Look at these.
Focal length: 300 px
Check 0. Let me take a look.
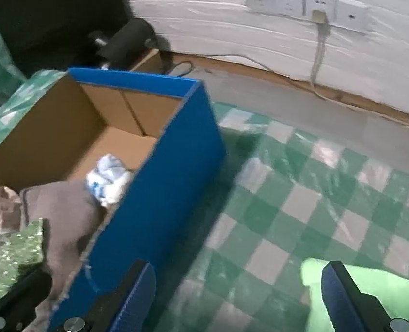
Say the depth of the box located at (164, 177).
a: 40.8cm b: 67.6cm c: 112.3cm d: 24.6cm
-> d
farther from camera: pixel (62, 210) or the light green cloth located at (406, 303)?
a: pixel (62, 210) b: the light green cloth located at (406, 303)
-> a
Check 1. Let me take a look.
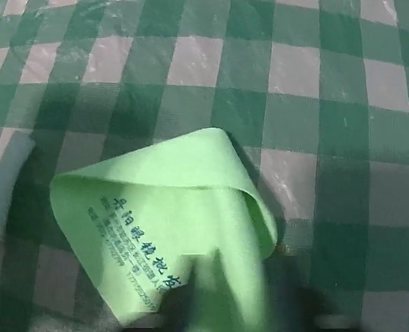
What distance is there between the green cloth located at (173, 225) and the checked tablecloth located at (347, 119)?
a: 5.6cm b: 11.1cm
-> b
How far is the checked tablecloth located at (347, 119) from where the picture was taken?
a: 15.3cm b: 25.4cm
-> a
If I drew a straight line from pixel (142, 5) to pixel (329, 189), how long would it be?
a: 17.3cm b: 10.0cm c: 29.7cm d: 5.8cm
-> a
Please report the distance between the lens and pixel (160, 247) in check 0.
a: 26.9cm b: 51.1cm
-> a
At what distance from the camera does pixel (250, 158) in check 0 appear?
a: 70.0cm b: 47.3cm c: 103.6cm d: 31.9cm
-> d
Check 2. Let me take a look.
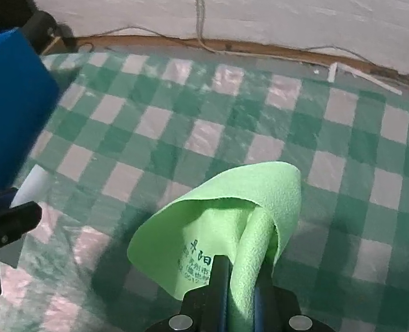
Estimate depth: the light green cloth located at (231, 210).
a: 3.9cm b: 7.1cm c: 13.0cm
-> c
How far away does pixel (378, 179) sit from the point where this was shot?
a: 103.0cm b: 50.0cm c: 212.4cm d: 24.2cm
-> d
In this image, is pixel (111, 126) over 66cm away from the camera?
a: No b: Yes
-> a
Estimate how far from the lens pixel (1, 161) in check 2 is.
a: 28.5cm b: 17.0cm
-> a
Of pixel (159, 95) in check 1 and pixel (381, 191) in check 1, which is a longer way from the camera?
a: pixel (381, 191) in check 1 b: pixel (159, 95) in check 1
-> b
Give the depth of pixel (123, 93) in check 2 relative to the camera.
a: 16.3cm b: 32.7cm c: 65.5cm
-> b
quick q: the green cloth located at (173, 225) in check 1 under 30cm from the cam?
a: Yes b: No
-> a
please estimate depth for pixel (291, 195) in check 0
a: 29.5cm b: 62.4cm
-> a
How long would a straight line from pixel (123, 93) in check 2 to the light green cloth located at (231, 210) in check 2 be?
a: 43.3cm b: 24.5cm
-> b
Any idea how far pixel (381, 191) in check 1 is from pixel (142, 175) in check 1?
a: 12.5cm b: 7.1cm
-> a
